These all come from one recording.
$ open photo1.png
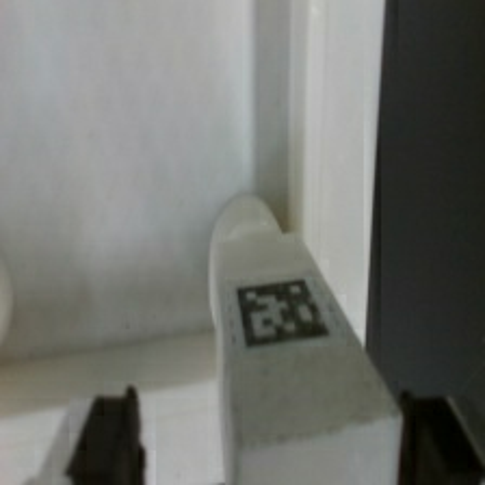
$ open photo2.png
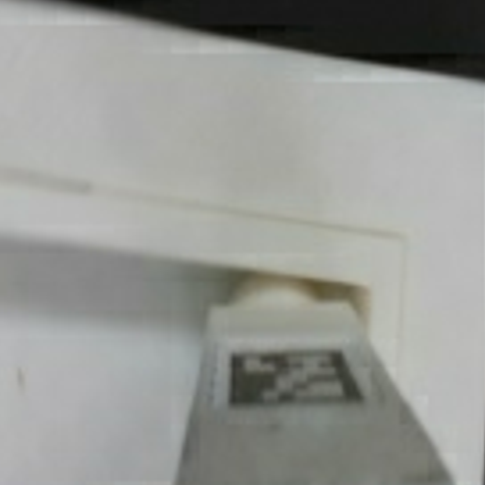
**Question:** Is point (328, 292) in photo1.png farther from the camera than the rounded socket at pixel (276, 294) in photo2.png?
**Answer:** No.

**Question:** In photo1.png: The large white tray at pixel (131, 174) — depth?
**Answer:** 6in.

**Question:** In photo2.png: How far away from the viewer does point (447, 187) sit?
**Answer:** 5in.

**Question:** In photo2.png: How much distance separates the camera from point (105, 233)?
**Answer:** 5in.

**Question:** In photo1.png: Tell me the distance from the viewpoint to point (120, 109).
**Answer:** 5in.

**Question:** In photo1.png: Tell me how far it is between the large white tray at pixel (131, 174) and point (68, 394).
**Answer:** 2in.

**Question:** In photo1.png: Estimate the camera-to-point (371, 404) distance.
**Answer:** 3in.

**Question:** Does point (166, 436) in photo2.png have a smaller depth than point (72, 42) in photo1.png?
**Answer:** No.

